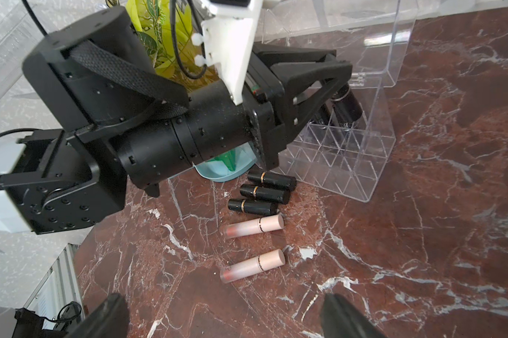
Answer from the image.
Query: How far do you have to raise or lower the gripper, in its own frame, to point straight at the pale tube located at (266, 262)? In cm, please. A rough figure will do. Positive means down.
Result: +16
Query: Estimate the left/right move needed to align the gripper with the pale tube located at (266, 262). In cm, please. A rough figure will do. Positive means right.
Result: +5
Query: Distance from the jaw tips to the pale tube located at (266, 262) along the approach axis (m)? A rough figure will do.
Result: 0.17
